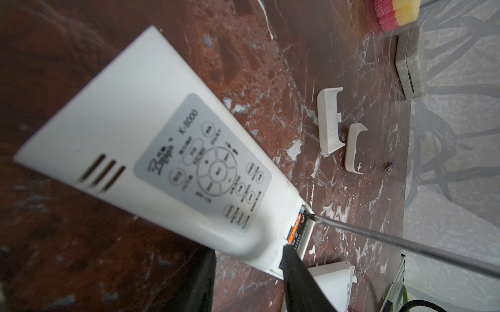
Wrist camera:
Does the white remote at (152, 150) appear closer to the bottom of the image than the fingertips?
no
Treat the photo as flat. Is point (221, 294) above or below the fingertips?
below
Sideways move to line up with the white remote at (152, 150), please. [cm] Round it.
left by 3
